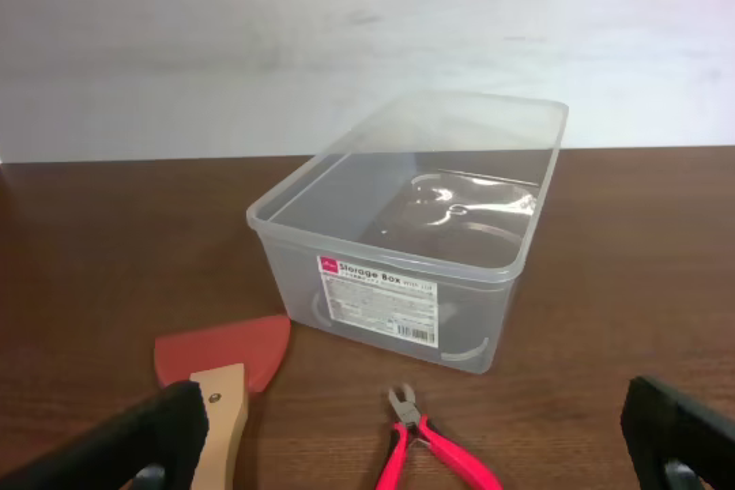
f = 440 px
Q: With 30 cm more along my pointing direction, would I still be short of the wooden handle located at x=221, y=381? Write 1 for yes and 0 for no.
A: 0
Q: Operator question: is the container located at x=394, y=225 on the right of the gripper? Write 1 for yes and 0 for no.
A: 0
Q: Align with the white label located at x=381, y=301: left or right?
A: Relative to my fingers, the white label located at x=381, y=301 is on my left.
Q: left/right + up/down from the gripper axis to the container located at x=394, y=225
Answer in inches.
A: The in-plane displacement from the gripper axis to the container located at x=394, y=225 amounts to 1.0 in left and 4.5 in down.
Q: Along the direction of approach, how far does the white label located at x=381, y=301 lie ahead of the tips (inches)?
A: The approach-axis offset between the TCP and the white label located at x=381, y=301 is 6.5 in.
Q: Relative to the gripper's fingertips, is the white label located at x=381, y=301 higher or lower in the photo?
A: The white label located at x=381, y=301 is higher in the photo.
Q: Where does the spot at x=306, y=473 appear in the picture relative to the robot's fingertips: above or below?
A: The spot at x=306, y=473 appears below the robot's fingertips in the picture.
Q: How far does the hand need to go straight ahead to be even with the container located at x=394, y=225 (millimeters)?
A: Moving straight along its axis, the tool tip reaches the level of the container located at x=394, y=225 after 356 mm.
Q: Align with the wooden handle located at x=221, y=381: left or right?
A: To grasp the wooden handle located at x=221, y=381, the jaws have to slide left.
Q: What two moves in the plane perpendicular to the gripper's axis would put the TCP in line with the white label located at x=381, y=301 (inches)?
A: To center the white label located at x=381, y=301 on the tool axis, the gripper moves 0.9 in left and 3.2 in down.
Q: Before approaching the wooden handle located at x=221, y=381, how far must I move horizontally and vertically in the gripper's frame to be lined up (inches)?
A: The in-plane displacement from the gripper axis to the wooden handle located at x=221, y=381 amounts to 5.0 in left and 5.1 in down.
